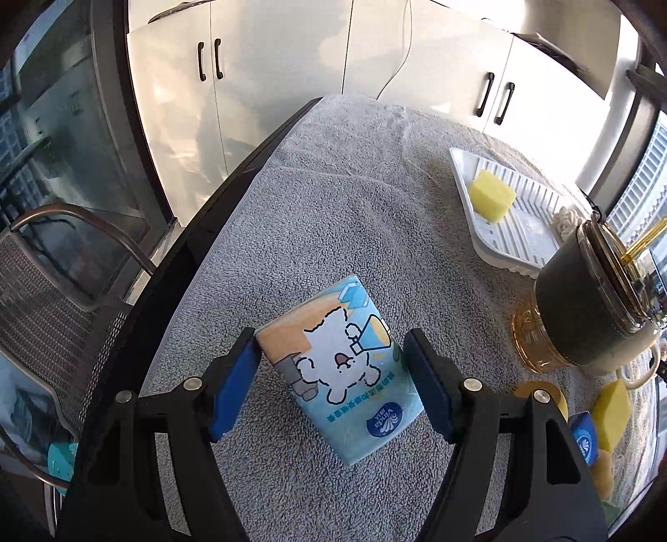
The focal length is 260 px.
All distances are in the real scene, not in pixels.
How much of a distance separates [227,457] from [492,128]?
0.78 meters

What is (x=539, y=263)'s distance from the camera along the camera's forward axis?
216mm

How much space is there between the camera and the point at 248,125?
664 millimetres

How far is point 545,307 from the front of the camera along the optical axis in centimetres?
12.6

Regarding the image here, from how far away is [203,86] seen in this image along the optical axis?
0.56m

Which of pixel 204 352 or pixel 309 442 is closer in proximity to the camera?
pixel 309 442

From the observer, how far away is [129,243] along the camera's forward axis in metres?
0.39

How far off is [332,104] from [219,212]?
351mm

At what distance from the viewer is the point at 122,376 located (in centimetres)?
12.4

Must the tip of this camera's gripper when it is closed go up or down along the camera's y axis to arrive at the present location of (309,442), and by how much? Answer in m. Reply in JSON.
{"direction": "down", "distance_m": 0.062}

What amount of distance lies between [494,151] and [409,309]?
427 millimetres

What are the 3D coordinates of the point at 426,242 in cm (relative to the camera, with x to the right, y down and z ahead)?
(8.3, -2.1, 21.2)

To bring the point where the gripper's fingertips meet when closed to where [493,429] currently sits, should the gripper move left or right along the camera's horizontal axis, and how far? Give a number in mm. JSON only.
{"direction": "right", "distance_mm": 44}

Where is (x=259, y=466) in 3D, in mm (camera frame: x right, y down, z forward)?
(-39, 110, 106)

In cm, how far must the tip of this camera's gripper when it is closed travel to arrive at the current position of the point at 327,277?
6.2

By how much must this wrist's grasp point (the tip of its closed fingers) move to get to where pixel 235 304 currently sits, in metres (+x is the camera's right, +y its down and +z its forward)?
(-0.065, -0.009, 0.035)

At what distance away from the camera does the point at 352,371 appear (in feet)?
0.32

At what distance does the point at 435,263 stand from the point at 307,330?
0.465 ft

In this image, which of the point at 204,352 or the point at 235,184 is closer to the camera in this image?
the point at 204,352

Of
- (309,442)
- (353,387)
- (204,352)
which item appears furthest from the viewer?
(204,352)

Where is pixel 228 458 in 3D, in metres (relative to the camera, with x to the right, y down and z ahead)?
(-0.058, 0.107, 0.106)

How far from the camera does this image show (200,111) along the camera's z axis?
635 millimetres

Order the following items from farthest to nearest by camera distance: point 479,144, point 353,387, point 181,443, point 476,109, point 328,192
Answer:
point 476,109 → point 479,144 → point 328,192 → point 353,387 → point 181,443

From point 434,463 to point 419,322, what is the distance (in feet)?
0.32

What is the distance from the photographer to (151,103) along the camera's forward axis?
23.79 inches

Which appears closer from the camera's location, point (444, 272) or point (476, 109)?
point (444, 272)

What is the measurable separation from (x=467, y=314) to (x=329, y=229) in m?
0.13
